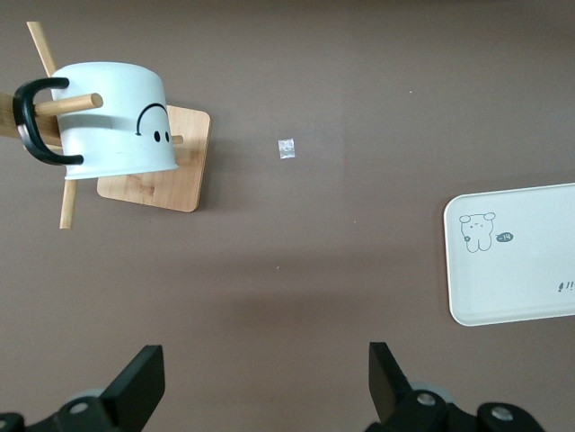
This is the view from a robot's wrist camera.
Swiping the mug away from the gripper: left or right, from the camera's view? left
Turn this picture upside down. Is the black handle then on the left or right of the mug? right
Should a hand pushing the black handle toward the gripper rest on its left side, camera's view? yes
